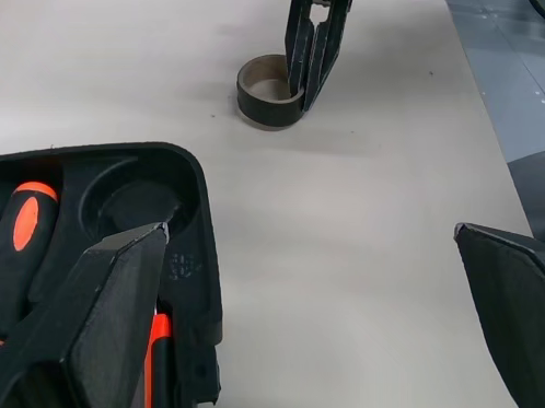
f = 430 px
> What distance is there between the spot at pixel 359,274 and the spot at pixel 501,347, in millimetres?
Estimated: 121 millimetres.
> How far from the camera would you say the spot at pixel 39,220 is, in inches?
Depth: 8.1 inches.
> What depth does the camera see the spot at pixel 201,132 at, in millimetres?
About 263 millimetres.
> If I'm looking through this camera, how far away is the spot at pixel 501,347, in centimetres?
I'd estimate 8.3 centimetres.
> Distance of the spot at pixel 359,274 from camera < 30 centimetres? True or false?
True
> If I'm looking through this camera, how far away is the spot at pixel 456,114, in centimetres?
Roughly 26.6 centimetres.
